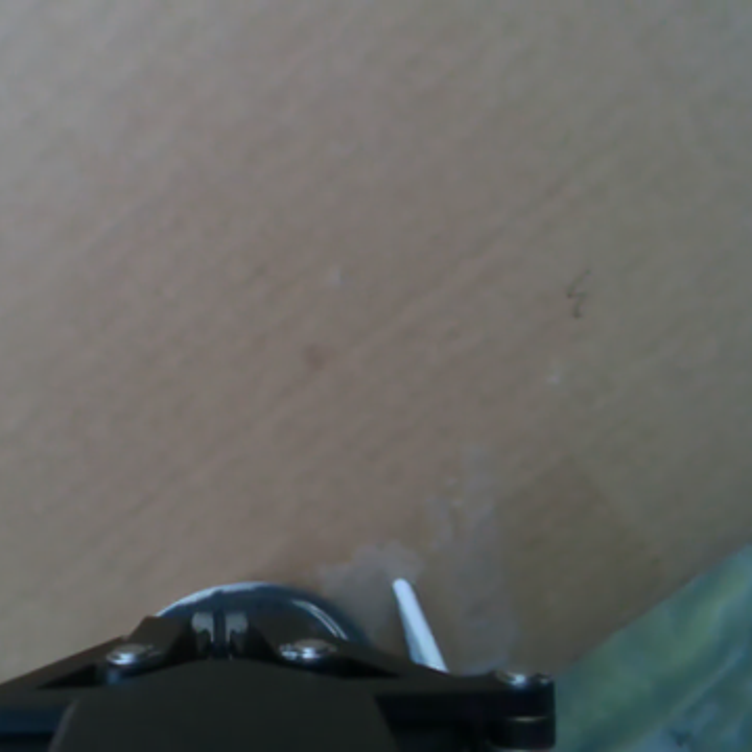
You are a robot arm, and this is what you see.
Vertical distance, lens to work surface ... 24 cm
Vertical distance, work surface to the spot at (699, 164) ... 0 cm
